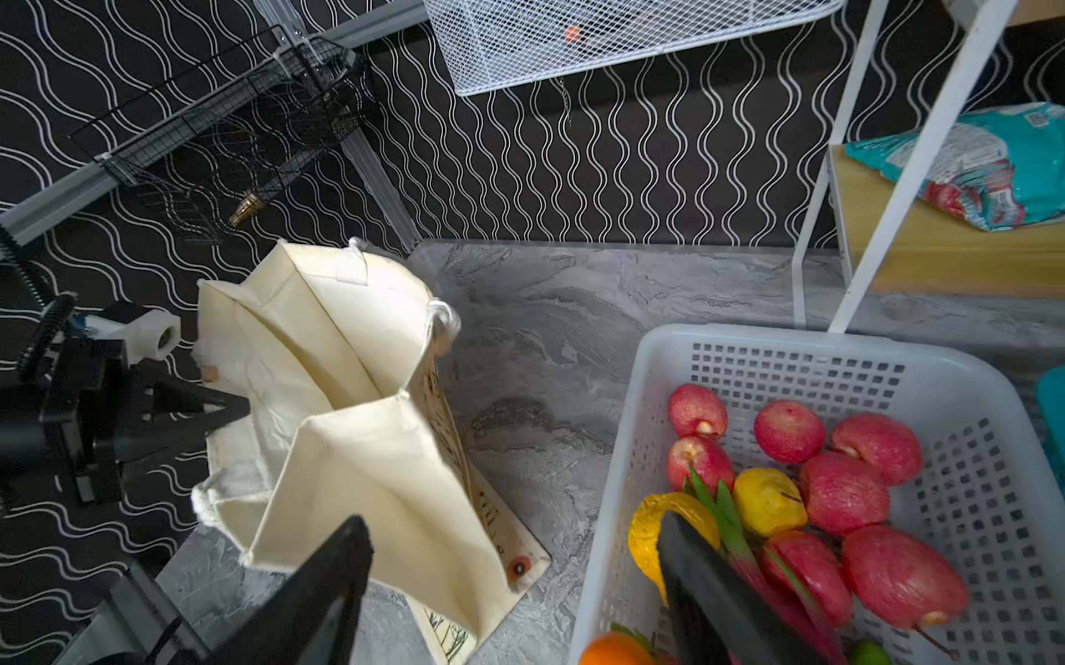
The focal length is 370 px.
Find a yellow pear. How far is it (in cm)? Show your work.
Location: (766, 497)
Opposite edges: (739, 511), (798, 489)
Apparent span = sqrt((798 - 739)^2 + (511 - 489)^2) = 63 px
True span ≈ 5.1 cm
Depth = focal length * true span / apparent span = 370 * 5.1 / 63 = 30.0 cm
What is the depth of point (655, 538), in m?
0.28
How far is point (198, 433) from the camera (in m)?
0.28
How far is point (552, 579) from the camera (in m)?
0.38
